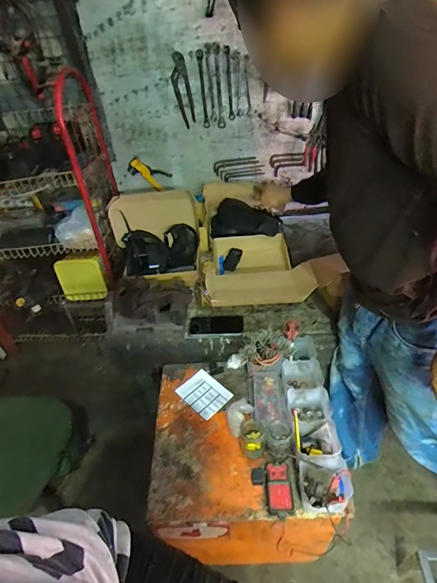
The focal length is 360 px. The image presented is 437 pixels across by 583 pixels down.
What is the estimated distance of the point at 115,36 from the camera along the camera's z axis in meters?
1.08

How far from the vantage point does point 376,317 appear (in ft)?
2.65

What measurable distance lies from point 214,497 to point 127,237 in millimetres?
928

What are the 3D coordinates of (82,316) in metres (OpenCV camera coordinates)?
(-0.733, 0.137, 1.921)

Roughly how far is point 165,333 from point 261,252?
1.599 feet

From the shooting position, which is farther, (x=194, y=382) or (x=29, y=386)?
(x=29, y=386)

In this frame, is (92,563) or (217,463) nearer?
(92,563)

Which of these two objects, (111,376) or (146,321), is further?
(111,376)

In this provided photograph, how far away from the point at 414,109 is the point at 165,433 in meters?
0.91

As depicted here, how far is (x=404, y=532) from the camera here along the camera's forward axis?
45.00 inches

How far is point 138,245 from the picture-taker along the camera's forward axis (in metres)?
1.39

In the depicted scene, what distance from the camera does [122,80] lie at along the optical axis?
4.002 ft

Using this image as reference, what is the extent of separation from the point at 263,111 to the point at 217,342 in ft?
2.75

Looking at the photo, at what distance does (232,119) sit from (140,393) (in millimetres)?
1201

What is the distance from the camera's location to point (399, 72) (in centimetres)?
47.4

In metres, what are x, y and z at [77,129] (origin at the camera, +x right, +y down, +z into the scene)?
(-0.492, -0.567, 1.250)

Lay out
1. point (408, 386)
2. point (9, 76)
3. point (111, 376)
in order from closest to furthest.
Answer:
1. point (408, 386)
2. point (9, 76)
3. point (111, 376)

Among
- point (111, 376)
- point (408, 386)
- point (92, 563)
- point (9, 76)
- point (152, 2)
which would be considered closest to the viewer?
point (92, 563)

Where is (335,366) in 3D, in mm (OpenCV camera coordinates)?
(366, 235, 1114)

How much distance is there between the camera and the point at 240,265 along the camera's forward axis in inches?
54.08

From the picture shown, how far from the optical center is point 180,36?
112.3 centimetres

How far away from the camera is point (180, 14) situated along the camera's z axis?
1084 millimetres

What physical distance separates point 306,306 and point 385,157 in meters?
0.68
